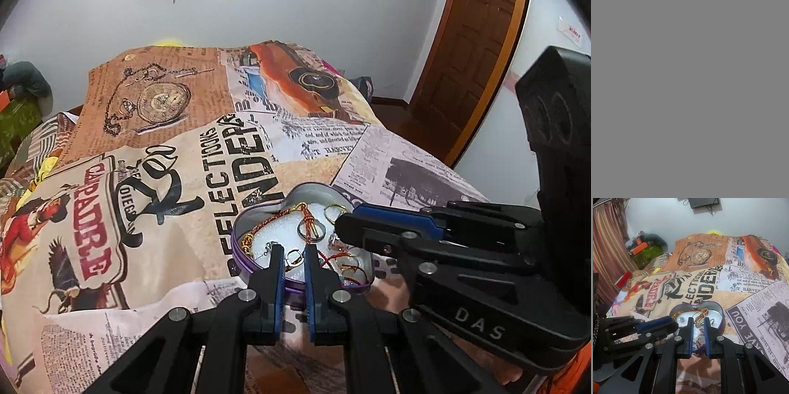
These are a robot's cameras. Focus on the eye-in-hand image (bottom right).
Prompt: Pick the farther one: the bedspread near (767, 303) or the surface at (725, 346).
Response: The bedspread near (767, 303)

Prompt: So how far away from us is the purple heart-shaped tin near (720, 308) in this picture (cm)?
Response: Around 15.7 cm

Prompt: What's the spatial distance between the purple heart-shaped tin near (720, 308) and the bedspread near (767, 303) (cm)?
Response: Around 12.1 cm

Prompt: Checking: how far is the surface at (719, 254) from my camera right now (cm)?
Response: Around 44.4 cm

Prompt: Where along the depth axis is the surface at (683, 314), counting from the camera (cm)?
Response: Around 17.8 cm

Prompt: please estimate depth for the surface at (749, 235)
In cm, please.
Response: Around 49.8 cm

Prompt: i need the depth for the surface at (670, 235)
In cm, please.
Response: Around 135.0 cm

